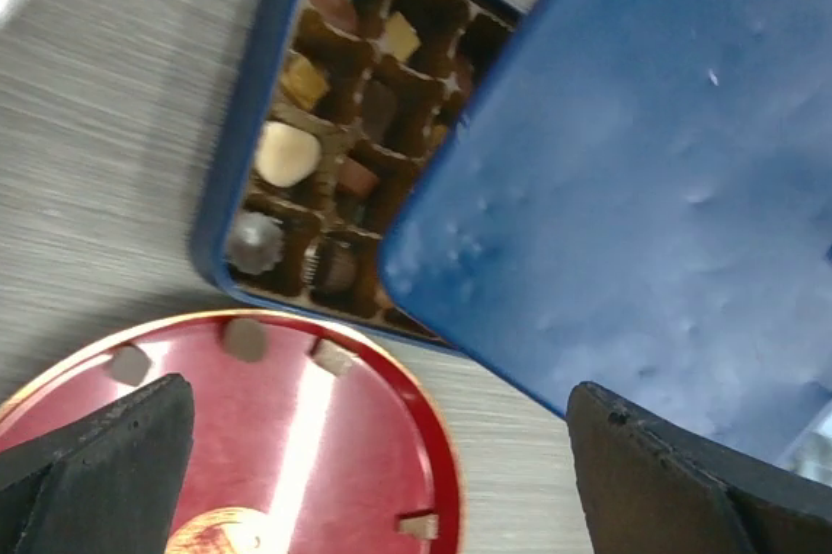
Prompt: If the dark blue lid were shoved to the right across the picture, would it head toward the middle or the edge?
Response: the edge

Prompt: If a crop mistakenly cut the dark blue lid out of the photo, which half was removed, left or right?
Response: right

